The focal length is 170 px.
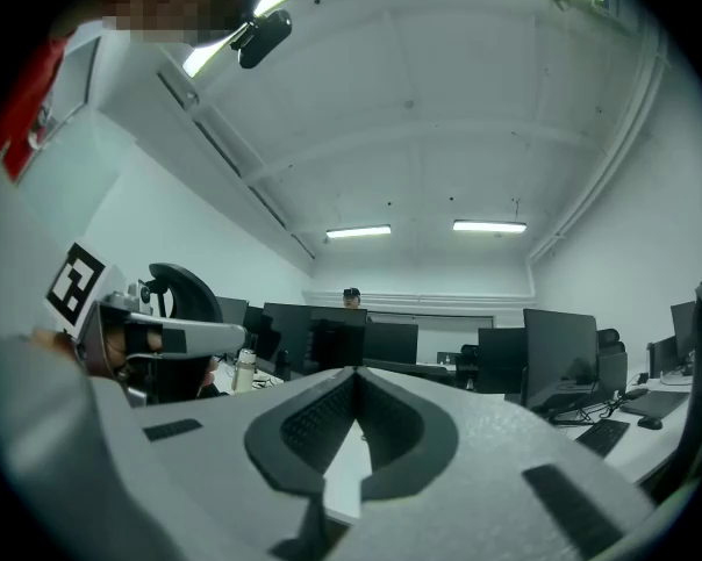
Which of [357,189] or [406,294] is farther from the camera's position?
[406,294]

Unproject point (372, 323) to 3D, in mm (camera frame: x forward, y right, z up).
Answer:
(1070, 134, -269)

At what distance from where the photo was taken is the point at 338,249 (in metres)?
4.706

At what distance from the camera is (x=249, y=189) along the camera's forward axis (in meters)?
2.853

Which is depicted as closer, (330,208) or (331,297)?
(330,208)

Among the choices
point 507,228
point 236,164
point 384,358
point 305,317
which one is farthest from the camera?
point 236,164

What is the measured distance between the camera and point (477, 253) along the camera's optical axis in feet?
10.699

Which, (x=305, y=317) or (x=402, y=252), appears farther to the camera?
(x=402, y=252)

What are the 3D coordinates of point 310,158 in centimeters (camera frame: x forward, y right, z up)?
(224.1, -59.0, 178.2)

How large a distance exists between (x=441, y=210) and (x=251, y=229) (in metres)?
3.575

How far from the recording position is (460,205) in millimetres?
2589

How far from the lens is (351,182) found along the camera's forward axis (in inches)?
107.65

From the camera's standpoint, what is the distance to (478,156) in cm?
174.6

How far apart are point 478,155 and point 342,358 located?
9.338 feet

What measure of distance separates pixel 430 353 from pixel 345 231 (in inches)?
115.77

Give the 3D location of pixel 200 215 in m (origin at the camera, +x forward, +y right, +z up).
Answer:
(2.176, -2.355, 1.025)

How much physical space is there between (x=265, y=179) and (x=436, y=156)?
2873mm

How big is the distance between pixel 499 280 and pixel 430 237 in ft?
5.564

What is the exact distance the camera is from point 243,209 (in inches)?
115.15

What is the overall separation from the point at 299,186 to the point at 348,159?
1099 mm

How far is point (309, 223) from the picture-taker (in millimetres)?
3853

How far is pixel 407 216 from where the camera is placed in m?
3.054

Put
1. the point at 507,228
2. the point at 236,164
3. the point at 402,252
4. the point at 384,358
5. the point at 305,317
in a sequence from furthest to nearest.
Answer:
the point at 402,252, the point at 236,164, the point at 507,228, the point at 384,358, the point at 305,317
